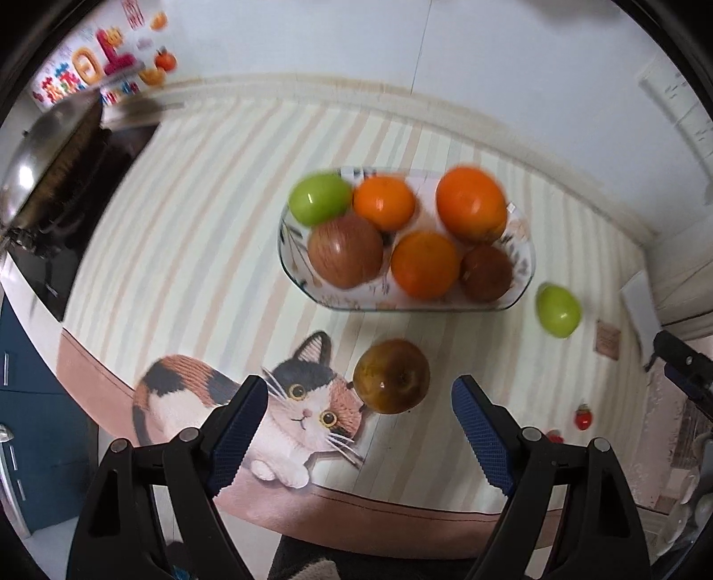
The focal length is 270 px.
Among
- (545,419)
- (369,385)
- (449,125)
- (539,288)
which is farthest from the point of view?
(449,125)

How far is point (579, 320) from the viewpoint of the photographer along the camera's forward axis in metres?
0.235

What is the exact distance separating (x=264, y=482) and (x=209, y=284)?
22.1 centimetres

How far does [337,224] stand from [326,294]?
6.7 cm

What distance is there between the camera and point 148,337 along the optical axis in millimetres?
253

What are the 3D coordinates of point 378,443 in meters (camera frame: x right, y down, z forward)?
(0.019, 0.136, 0.240)

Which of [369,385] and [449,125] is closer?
[369,385]

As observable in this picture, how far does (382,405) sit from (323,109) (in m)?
0.406

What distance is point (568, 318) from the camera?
23.4cm

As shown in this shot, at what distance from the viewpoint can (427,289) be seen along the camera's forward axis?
232mm

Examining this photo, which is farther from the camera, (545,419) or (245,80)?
(245,80)

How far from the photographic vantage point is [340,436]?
0.791 feet

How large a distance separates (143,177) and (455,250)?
1.540 feet

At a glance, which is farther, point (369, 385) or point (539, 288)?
point (539, 288)

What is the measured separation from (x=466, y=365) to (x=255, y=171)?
34.3cm

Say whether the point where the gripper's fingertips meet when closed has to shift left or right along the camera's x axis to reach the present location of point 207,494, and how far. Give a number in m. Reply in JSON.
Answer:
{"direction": "left", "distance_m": 0.038}

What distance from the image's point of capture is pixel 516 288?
0.259 meters

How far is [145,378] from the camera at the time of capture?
0.793 ft

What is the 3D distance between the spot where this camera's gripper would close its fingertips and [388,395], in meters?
0.084

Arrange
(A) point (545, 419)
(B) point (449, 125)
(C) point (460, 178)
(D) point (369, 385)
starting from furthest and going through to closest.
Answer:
(B) point (449, 125) > (A) point (545, 419) > (C) point (460, 178) > (D) point (369, 385)

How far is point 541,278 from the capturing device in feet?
0.949

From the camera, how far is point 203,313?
0.865 feet

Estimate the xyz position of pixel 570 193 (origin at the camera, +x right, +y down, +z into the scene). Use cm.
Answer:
(35.6, -18.4, 33.0)

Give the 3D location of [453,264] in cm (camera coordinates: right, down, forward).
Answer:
(8.5, -3.4, 23.2)

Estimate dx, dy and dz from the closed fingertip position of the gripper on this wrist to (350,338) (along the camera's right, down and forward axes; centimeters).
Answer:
(-0.8, 0.0, 13.4)

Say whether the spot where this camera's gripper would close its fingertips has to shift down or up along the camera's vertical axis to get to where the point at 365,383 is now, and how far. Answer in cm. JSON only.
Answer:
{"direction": "down", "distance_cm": 2.8}

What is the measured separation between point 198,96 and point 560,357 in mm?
717
